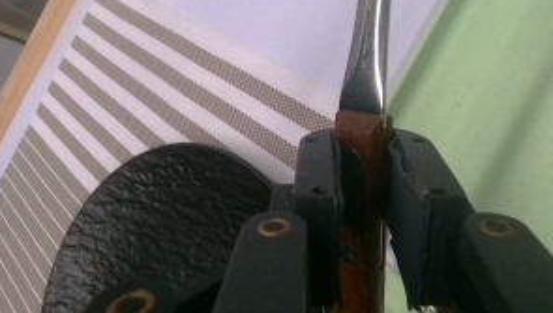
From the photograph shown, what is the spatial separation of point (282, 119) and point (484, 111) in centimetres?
11.0

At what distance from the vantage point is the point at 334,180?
8.1cm

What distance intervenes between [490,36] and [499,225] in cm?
14.1

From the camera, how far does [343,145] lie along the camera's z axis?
0.322ft

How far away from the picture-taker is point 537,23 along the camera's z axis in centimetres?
16.6

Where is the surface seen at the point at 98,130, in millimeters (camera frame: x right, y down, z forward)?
(-137, -21, 332)

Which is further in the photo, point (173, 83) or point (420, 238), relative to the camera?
point (173, 83)

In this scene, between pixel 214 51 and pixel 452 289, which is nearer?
pixel 452 289

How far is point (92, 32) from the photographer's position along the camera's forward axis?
364 mm

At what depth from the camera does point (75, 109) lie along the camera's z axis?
35.4cm

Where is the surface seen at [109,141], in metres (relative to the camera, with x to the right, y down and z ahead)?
(-0.125, -0.012, 0.322)

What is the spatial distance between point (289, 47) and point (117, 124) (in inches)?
6.05

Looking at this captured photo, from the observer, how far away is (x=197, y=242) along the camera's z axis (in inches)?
9.46

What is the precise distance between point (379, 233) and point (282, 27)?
0.18m

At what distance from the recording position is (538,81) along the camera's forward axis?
6.40 inches

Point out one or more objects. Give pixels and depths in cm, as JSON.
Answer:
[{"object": "fork", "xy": [370, 57], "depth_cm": 10.6}]

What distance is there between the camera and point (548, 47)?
16.2cm

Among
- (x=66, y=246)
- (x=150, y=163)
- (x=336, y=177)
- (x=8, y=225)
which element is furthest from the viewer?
(x=8, y=225)
